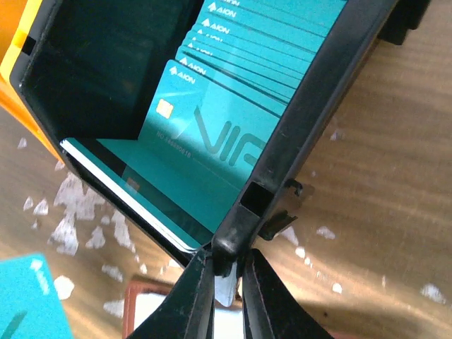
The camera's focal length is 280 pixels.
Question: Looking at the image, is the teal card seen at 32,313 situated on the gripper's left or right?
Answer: Hmm, left.

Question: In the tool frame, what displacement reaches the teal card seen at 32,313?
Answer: It's 9.0 cm to the left, 4.3 cm down and 1.3 cm forward.

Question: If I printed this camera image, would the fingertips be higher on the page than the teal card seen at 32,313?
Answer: Yes.

